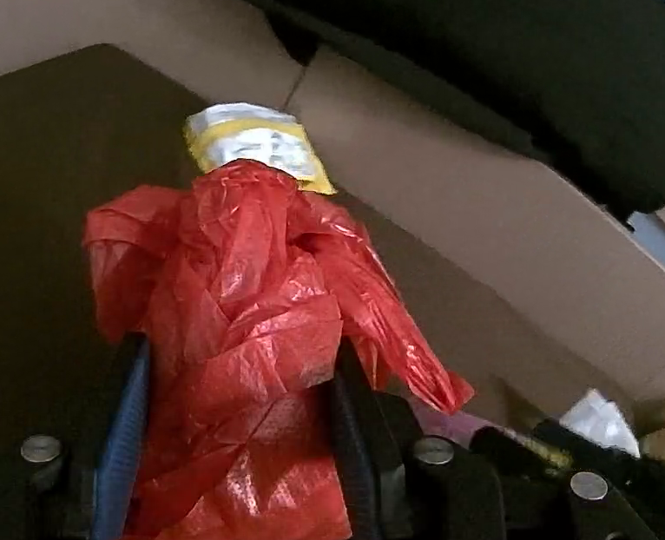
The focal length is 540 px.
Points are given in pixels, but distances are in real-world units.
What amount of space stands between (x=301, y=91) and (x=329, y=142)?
0.046 m

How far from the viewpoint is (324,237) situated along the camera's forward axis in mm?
135

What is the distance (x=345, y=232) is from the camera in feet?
0.463

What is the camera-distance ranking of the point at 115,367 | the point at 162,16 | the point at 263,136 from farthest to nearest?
the point at 162,16 → the point at 263,136 → the point at 115,367

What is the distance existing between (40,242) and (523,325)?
37.9cm

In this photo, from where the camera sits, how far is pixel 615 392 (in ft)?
1.488

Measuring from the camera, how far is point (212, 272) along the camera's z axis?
112 millimetres

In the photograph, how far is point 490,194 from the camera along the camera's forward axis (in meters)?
0.408

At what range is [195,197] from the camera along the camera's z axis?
0.127 meters

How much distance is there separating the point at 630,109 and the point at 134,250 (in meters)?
0.351

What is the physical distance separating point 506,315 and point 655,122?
0.196 metres

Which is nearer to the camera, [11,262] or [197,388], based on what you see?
[197,388]

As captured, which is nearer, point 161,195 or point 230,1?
point 161,195

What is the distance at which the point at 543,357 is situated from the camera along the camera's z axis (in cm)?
42.2

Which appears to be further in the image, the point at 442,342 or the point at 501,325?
the point at 501,325

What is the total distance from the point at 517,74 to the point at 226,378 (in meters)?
0.315

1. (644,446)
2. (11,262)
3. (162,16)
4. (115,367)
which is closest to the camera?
(115,367)

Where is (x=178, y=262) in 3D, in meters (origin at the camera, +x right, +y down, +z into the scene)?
(-0.035, -0.001, 0.117)

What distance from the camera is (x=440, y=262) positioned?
1.417 feet

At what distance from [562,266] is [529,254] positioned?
0.033 metres

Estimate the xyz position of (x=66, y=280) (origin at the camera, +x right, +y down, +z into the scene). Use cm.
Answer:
(-11.8, 0.7, 21.7)

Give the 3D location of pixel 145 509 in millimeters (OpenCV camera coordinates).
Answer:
(-37, 52, 100)

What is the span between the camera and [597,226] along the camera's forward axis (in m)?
0.400
